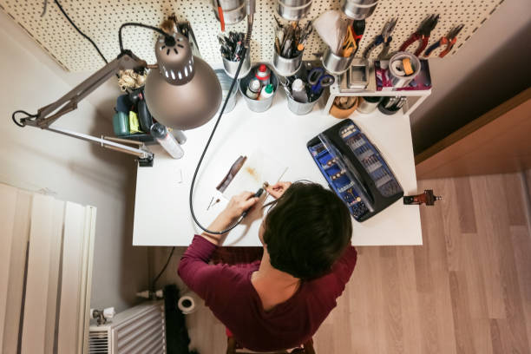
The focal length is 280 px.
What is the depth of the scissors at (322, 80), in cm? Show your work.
Edges: (318, 66), (318, 94)
Actual span across the line of sight ≈ 9.8 cm
Span in the image = 94 - 66 = 28 px
Distance from the camera = focal length · actual span / span in the image = 280 · 9.8 / 28 = 98.0 cm
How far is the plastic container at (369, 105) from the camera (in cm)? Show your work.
Edges: (358, 101), (381, 101)
Actual span across the line of sight ≈ 8.7 cm
Span in the image = 381 - 358 = 23 px
Distance from the camera = focal length · actual span / span in the image = 280 · 8.7 / 23 = 105.9 cm
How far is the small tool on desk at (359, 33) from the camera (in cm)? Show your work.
Edges: (358, 20), (358, 44)
Actual span across the line of sight ≈ 7.4 cm
Span in the image = 44 - 20 = 24 px
Distance from the camera = focal length · actual span / span in the image = 280 · 7.4 / 24 = 86.3 cm
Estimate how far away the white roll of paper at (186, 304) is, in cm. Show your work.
Edges: (186, 294), (186, 314)
Actual span across the line of sight ≈ 10.7 cm
Span in the image = 314 - 294 = 20 px
Distance from the camera = focal length · actual span / span in the image = 280 · 10.7 / 20 = 149.8 cm
